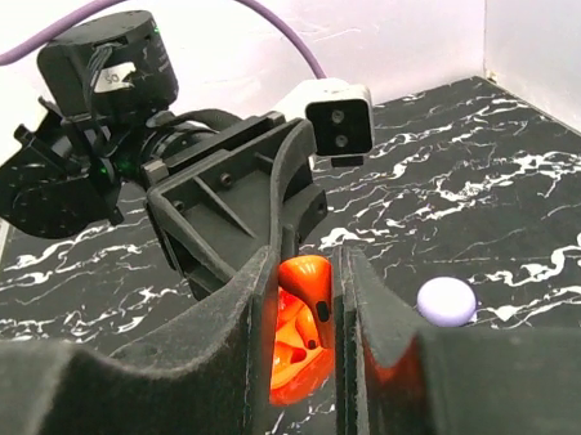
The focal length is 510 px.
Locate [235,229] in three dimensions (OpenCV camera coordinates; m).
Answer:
(-0.026, 0.006, 0.248)

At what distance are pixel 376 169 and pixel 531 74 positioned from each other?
298 millimetres

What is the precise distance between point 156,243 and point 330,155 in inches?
12.33

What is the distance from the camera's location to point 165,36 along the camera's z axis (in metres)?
0.662

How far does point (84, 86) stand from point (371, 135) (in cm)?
17.4

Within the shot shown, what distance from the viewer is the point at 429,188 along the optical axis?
57.8 cm

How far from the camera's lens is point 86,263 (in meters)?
0.583

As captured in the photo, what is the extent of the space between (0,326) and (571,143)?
0.669 metres

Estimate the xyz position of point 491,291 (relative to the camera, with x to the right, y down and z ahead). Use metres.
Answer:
(0.181, 0.066, 0.444)

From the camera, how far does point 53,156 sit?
12.82 inches

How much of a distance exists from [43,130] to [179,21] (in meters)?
0.387

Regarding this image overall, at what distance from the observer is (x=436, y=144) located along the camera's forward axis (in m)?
0.648

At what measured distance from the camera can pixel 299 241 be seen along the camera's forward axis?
30.0cm

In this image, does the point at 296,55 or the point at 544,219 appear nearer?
the point at 544,219

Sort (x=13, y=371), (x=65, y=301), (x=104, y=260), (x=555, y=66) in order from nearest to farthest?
(x=13, y=371) → (x=65, y=301) → (x=104, y=260) → (x=555, y=66)

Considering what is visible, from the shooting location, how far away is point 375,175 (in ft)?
2.022

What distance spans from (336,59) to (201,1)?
20.9cm

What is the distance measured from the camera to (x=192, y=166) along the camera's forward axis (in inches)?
10.40

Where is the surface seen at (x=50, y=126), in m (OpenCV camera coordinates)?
(-0.149, -0.057, 0.326)

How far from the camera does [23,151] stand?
0.320 metres

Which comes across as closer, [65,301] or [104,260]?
[65,301]

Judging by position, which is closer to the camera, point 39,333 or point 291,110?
point 291,110

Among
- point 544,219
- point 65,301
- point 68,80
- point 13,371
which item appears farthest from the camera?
point 65,301
